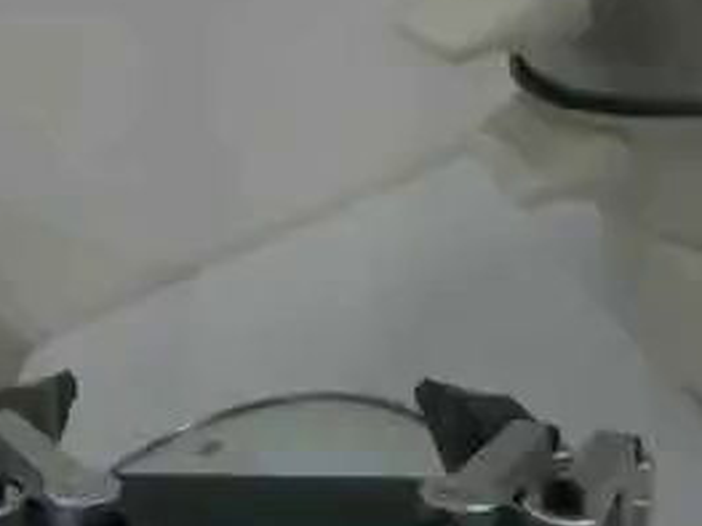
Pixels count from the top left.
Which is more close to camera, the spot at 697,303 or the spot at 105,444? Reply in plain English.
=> Weighing the spot at 697,303 against the spot at 105,444 for camera distance, the nearer is the spot at 697,303.
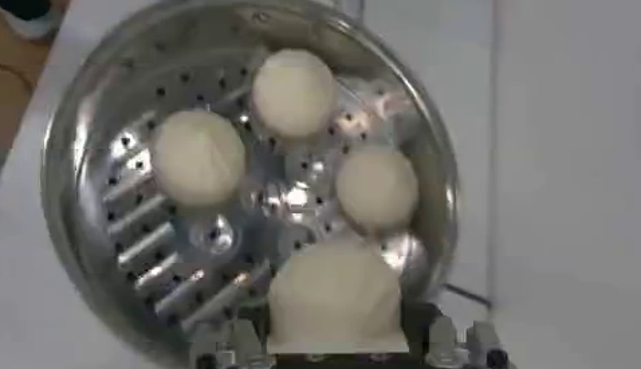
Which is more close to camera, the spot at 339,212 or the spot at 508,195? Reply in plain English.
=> Weighing the spot at 339,212 against the spot at 508,195 for camera distance, the nearer is the spot at 339,212.
